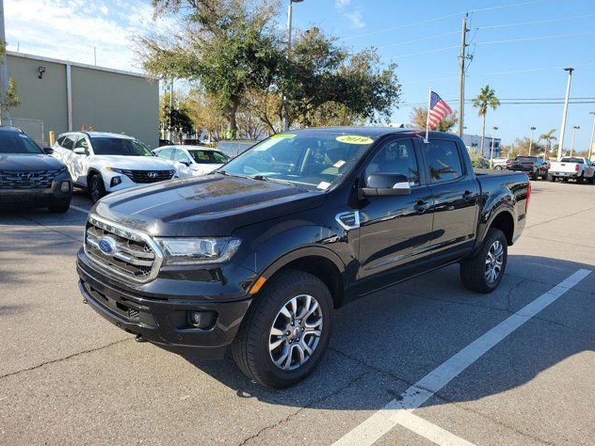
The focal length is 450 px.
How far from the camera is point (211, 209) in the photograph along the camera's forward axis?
9.72 ft

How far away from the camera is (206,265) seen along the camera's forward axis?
8.88ft

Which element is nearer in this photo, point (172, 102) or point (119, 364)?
point (119, 364)

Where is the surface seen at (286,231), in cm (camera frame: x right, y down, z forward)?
(-7, 6, 297)

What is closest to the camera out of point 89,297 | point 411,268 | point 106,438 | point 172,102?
point 106,438

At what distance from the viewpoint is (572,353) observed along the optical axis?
3898 mm

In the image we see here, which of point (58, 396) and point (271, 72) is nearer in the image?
point (58, 396)

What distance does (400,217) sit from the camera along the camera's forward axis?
386 cm

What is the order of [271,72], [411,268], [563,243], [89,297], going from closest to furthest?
1. [89,297]
2. [411,268]
3. [563,243]
4. [271,72]

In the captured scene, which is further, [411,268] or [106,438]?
[411,268]

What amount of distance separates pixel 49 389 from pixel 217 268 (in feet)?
4.75

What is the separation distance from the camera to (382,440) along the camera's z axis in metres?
2.66

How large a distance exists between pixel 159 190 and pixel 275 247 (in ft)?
4.10

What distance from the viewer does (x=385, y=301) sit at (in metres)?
5.00

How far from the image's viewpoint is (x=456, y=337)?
411cm

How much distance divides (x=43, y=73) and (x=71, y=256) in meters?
22.9

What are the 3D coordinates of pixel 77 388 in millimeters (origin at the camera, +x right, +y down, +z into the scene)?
(-1459, 1097, 3017)

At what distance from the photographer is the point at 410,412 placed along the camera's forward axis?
2.94 metres

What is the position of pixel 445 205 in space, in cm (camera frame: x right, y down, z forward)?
(145, -17, 443)

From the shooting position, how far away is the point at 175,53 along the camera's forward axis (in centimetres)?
2035

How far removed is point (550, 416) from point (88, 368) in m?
3.18

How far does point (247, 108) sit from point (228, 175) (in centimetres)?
2135

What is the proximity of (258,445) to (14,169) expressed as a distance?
7292 millimetres
